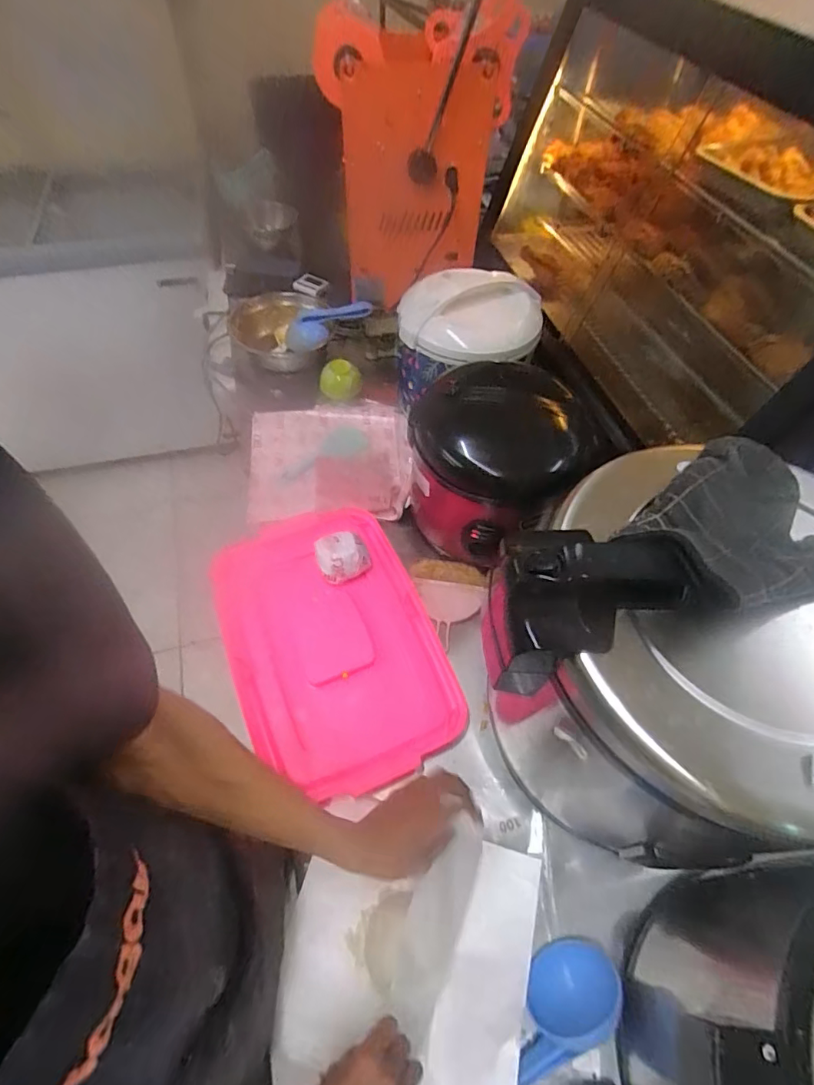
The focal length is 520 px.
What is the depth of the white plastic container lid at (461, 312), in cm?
90.7
